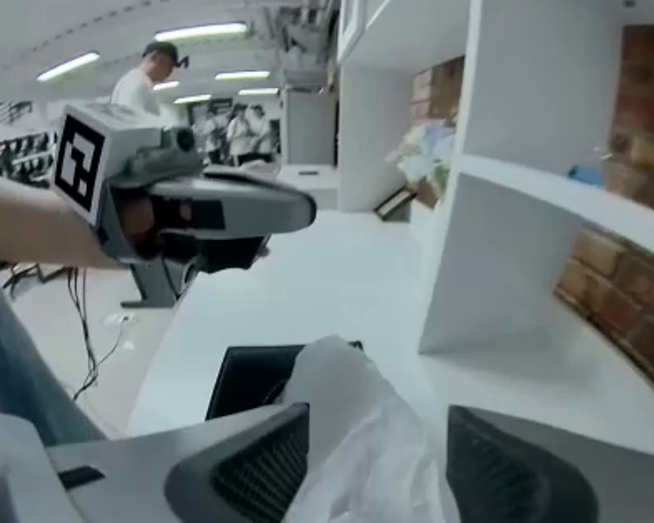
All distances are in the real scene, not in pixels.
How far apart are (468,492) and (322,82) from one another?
11.996 feet

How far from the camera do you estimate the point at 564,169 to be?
0.627ft

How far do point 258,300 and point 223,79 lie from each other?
20.631ft

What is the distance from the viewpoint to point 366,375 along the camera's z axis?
16.6cm

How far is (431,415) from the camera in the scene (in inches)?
8.41

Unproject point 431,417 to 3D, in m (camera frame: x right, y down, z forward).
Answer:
(0.103, 0.159, 0.212)

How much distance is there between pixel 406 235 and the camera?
2.245 feet

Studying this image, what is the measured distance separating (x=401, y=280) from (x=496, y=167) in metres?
0.34

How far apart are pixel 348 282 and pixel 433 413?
0.952ft

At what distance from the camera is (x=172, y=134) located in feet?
0.55

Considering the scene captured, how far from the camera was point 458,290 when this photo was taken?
251 millimetres

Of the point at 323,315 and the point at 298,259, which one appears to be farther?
the point at 298,259

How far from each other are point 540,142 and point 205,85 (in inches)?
259.73

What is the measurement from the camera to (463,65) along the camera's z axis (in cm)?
53.9

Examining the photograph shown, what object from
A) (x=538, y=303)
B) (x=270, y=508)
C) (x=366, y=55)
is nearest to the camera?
(x=270, y=508)

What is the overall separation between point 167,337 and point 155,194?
284 millimetres

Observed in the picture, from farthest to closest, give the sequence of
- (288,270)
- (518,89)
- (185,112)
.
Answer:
1. (185,112)
2. (288,270)
3. (518,89)

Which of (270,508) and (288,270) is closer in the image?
(270,508)

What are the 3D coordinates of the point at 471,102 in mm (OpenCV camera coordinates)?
(112, -134, 167)

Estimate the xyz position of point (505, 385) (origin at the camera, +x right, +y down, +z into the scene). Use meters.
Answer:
(0.208, 0.147, 0.229)

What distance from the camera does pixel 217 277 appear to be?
50.0 centimetres

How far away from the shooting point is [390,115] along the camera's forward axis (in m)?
0.77

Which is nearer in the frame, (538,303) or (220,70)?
(538,303)
